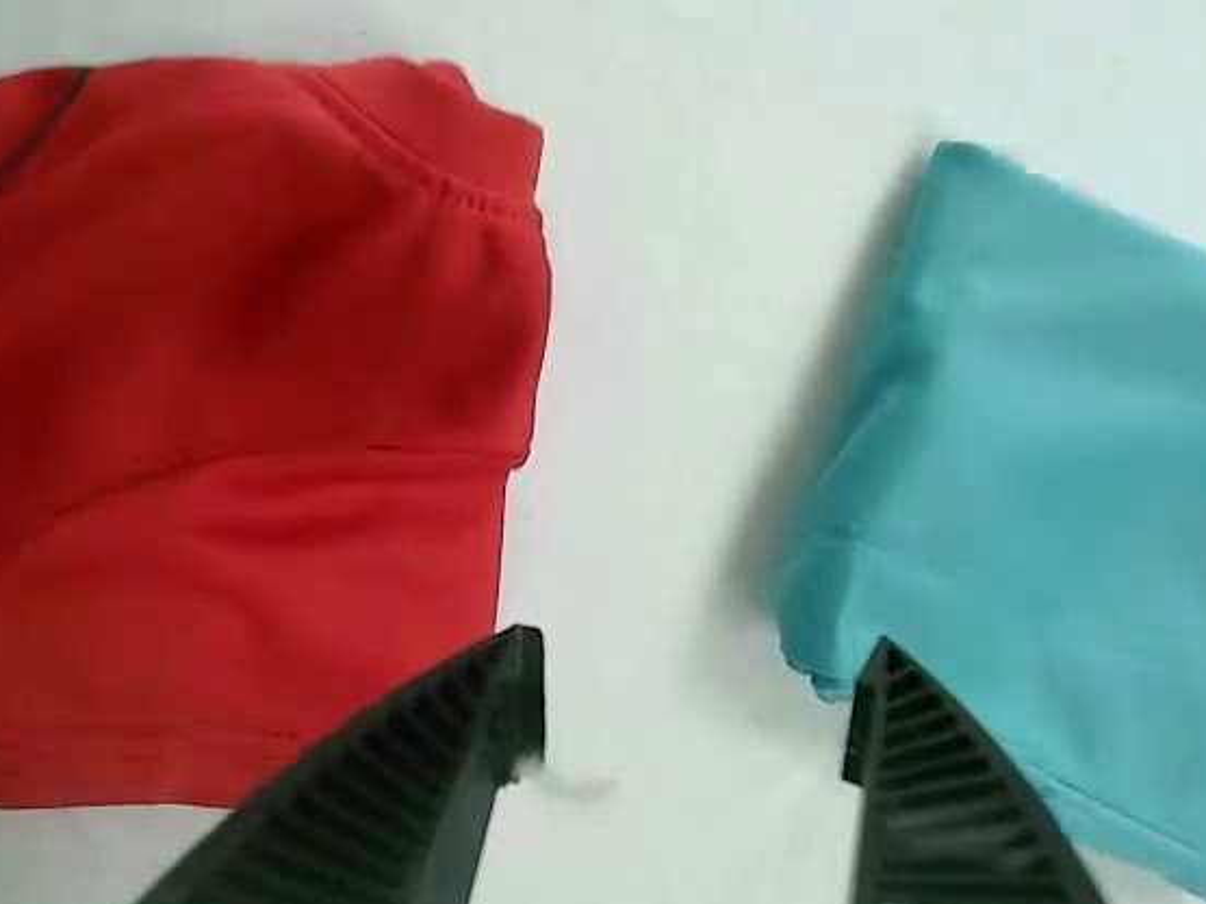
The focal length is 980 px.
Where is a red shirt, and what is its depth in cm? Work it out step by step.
Location: (215, 308)
Edges: (214, 61), (214, 803)
Size in the image = 803 - 61 = 742 px
True size ~ 15.8 cm
Distance from the camera = focal length * true size / size in the image = 980 * 15.8 / 742 = 20.9 cm
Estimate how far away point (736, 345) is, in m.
0.234
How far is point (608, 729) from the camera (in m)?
0.230
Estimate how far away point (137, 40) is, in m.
0.220
